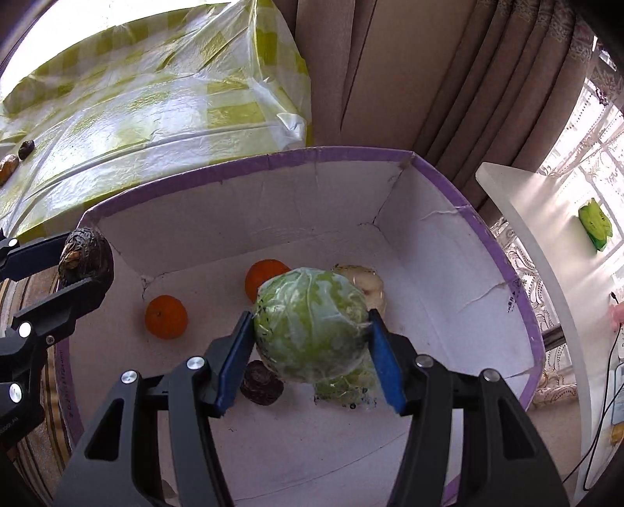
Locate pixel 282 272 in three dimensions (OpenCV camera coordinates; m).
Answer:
(-0.025, 0.013, 0.206)

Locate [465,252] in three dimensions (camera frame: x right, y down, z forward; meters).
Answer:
(0.145, -0.004, 0.194)

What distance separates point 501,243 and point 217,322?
0.924m

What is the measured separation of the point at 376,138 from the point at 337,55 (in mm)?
364

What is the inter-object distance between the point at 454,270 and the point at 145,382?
0.252 metres

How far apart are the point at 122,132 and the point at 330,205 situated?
24.9 centimetres

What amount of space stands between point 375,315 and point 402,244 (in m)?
0.182

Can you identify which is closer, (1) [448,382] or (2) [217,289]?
(1) [448,382]

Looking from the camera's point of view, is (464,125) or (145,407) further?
(464,125)

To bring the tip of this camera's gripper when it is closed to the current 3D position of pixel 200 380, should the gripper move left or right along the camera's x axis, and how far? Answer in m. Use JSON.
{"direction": "left", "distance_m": 0.039}

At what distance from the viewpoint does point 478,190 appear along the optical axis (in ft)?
1.703

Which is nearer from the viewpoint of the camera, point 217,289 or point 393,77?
point 217,289

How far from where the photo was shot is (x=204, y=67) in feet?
0.889

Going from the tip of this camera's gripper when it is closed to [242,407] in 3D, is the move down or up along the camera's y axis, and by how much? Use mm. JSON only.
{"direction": "down", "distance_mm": 92}

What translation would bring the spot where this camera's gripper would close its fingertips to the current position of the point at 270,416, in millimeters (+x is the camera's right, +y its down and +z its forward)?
(-36, 100, 42)

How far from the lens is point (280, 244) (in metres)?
0.262

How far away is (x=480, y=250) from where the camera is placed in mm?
179

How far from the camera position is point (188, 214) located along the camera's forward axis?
0.173 m

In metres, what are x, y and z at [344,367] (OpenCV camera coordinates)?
(0.015, 0.048, 0.097)

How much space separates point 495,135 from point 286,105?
528mm

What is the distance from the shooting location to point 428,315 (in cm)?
24.2

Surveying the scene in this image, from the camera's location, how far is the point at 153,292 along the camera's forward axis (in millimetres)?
209

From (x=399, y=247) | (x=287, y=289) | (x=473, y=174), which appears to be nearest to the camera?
(x=287, y=289)

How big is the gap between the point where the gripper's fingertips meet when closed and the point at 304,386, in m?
0.099

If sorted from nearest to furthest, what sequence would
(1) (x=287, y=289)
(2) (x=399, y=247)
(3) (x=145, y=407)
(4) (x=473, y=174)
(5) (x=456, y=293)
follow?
(3) (x=145, y=407) → (1) (x=287, y=289) → (5) (x=456, y=293) → (2) (x=399, y=247) → (4) (x=473, y=174)

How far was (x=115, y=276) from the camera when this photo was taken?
157mm

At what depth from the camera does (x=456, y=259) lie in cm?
20.4
